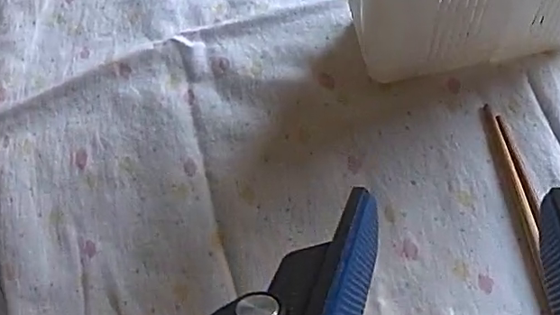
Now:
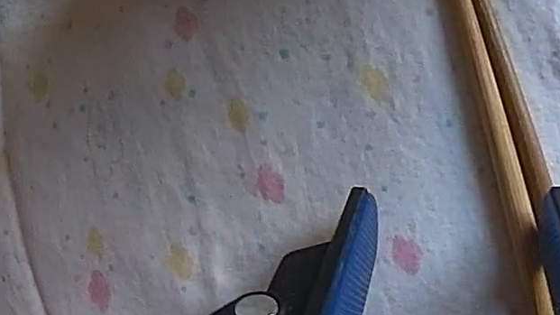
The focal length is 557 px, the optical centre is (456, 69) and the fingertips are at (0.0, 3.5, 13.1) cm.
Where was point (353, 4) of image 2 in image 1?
[449, 156]
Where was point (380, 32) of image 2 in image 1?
[464, 171]
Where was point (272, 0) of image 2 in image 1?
[405, 154]
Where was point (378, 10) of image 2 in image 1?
[462, 160]
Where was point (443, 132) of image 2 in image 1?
[499, 221]
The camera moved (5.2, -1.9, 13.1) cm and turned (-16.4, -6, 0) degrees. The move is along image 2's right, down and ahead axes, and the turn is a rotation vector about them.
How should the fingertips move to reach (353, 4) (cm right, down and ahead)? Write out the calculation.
In image 1: (449, 156)
Lens distortion: small
Without the rotation = (449, 156) rotated by (16.4, 6, 0) degrees = (508, -5)
Shift in x = 508 - 353 = 155 px
Pixels from centre = 508 - 456 = 52 px
Depth = (focal length * move right - pixels from centre * move ahead) / shift = (557 * 5.2 - 52 * 13.1) / 155 = (2896.4 - 681.2) / 155 = 2215.2 / 155 = 14.3 cm
Right of the camera = (x - centre x) * depth / focal length = (353 - 456) * 14.3 / 557 = -2.6 cm
Down from the camera = (y - centre y) * depth / focal length = (4 - 69) * 14.3 / 557 = -1.7 cm
Offset = (right, down, depth) - fingertips = (-2.6, -1.7, 14.3) - (0.0, 3.5, 13.1) = (-2.6, -5.2, 1.2) cm
Between the fingers? no
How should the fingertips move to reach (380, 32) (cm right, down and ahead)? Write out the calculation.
In image 1: (464, 171)
Lens distortion: small
Without the rotation = (464, 171) rotated by (16.4, 6, 0) degrees = (523, 10)
Shift in x = 523 - 380 = 143 px
Pixels from centre = 523 - 456 = 67 px
Depth = (focal length * move right - pixels from centre * move ahead) / shift = (557 * 5.2 - 67 * 13.1) / 143 = (2896.4 - 877.7) / 143 = 2018.7 / 143 = 14.1 cm
Right of the camera = (x - centre x) * depth / focal length = (380 - 456) * 14.1 / 557 = -1.9 cm
Down from the camera = (y - centre y) * depth / focal length = (32 - 69) * 14.1 / 557 = -0.9 cm
Offset = (right, down, depth) - fingertips = (-1.9, -0.9, 14.1) - (0.0, 3.5, 13.1) = (-1.9, -4.4, 1.0) cm
Between the fingers? no
